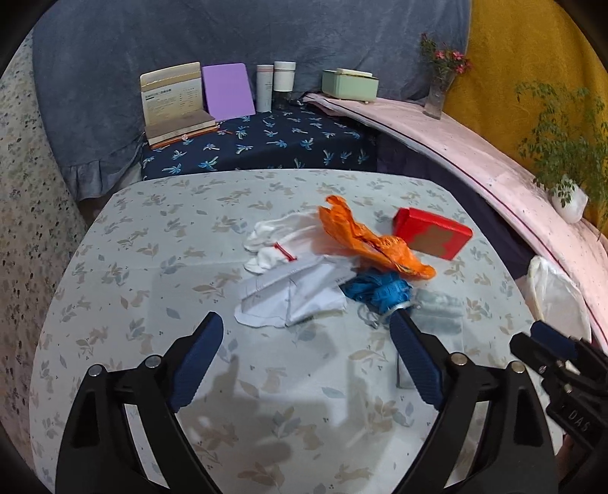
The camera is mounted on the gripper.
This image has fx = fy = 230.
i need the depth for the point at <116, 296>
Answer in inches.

around 7.6 in

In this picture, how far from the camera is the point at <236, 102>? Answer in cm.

around 66.5 cm

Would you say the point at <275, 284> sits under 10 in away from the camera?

yes

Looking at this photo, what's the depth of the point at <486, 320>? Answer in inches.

around 8.0 in

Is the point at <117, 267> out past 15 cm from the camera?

yes

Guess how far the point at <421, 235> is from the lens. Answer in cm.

around 25.5 cm

